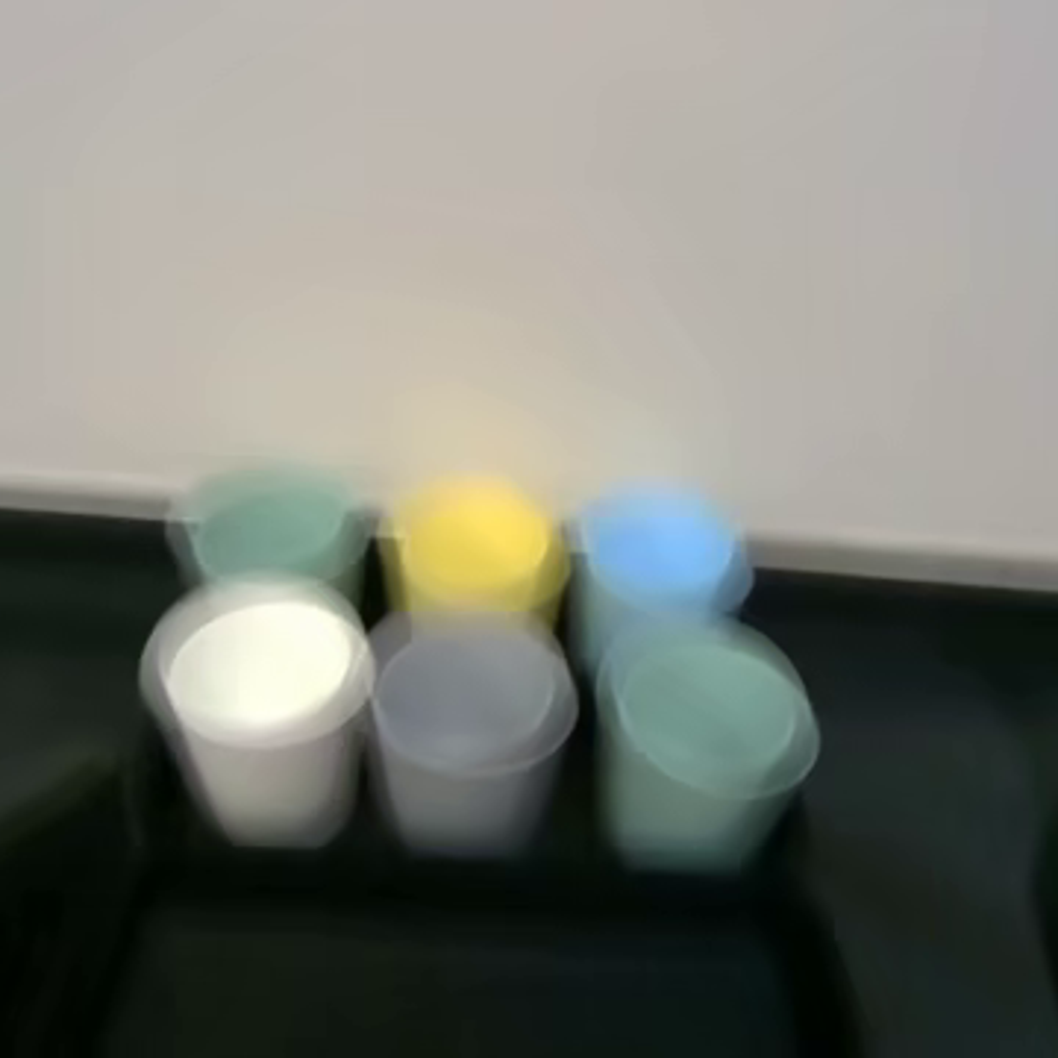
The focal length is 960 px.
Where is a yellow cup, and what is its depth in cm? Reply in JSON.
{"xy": [477, 545], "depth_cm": 42.2}
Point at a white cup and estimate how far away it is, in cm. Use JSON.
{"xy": [254, 665], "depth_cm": 37.1}
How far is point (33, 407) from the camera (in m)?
0.447
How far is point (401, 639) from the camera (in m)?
0.371
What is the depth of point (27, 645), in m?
0.467
